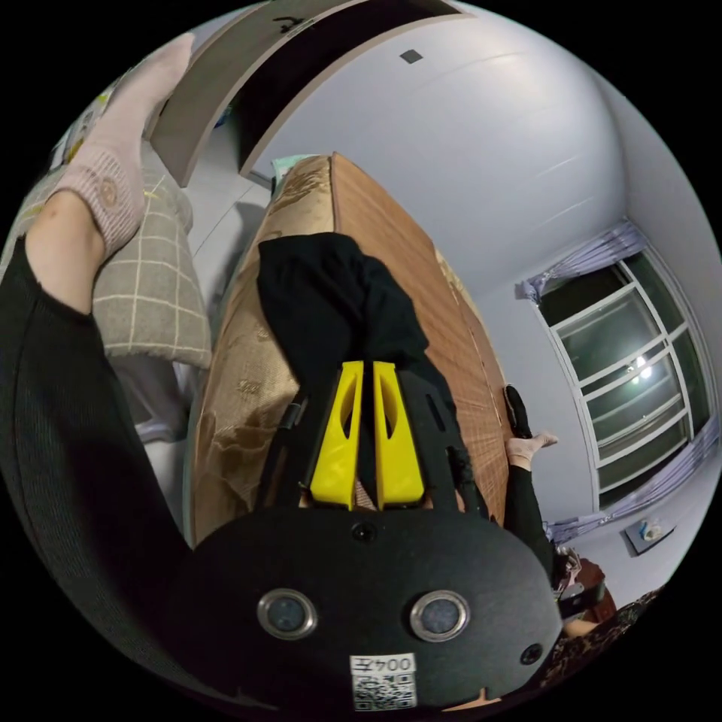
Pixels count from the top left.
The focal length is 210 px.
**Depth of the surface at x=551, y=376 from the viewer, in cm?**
203.2cm

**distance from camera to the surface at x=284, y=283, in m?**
0.267m

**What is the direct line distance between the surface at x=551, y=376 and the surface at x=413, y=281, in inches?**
103.1in

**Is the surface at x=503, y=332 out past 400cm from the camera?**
No

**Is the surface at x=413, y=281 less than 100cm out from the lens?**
Yes

